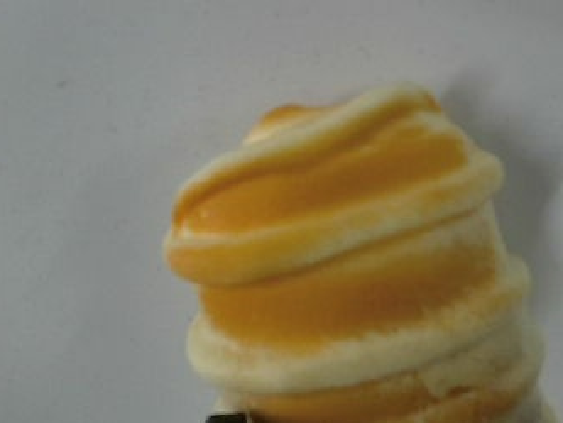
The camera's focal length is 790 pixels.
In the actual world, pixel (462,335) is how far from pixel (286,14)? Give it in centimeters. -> 7.3
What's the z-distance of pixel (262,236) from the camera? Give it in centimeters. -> 13.4
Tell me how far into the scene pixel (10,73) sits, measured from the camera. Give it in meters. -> 0.175
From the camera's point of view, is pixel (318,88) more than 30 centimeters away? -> no
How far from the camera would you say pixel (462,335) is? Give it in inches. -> 5.3
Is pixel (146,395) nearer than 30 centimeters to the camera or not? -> yes
